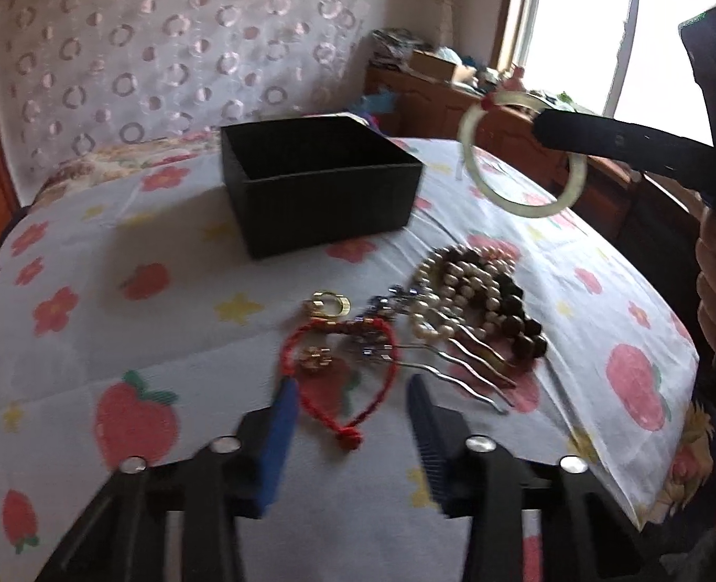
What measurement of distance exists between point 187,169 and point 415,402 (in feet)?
1.076

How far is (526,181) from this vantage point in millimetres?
400

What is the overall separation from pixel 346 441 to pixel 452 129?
1.744m

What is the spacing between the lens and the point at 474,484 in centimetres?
6.5

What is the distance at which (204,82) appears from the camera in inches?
57.33

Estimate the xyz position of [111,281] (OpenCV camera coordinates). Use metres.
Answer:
(-0.167, -0.008, 0.173)

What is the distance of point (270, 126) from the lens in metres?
0.254

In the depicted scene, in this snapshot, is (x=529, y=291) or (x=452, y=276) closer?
(x=452, y=276)

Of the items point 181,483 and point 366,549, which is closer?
point 181,483

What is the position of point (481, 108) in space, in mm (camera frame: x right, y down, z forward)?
(62, -93, 136)

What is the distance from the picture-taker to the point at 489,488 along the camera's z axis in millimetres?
56

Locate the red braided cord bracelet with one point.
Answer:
[338, 381]

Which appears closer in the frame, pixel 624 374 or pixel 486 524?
pixel 486 524

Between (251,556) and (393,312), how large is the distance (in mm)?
138

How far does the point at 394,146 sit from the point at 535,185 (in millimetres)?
279

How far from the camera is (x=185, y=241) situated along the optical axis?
0.690ft

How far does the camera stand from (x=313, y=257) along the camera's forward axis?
0.697 feet

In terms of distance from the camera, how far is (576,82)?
120.3cm
